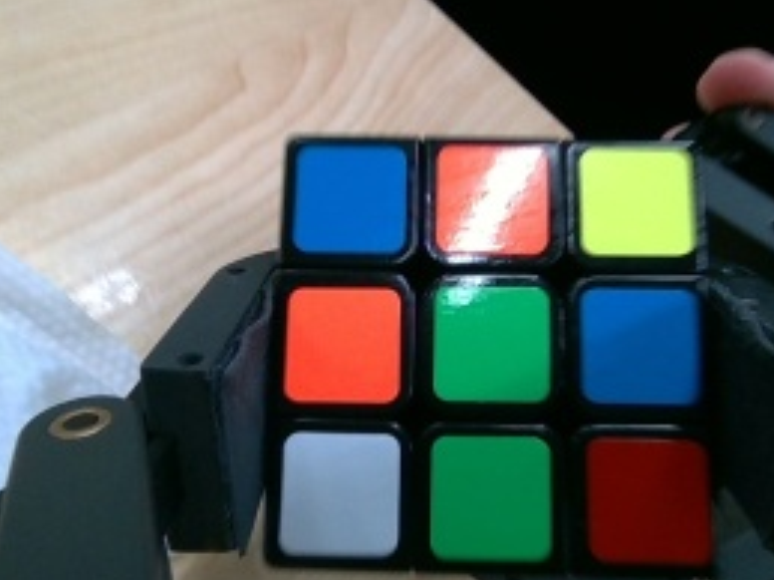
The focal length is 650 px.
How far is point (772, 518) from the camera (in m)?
0.071
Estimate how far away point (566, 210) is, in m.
0.089
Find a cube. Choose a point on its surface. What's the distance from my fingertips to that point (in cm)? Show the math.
Where the fingertips would meet: pixel (469, 298), depth ≈ 11.2 cm
Cube: pixel (491, 357), depth ≈ 8.6 cm
Ahead = object depth - fingertip depth = 8.6 - 11.2 = -2.6 cm
Right of the fingertips ≈ 0.1 cm
Down from the fingertips ≈ 0.7 cm
Distance = √(ahead² + right² + down²) = √((-2.6)² + 0.1² + 0.7²) = 2.7 cm
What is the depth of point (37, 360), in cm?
16.5
